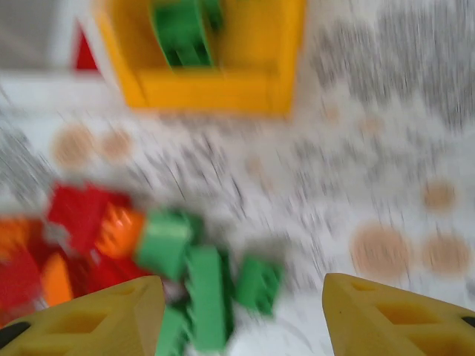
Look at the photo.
Would you say the yellow bin or the green lego located at x=257, y=285 is farther from the camera?
yellow bin
please estimate depth for the stubby green plastic brick located at x=210, y=283
Use centimetres.
18.2
Width of the green lego located at x=257, y=285 please. Use centimetres.
2.6
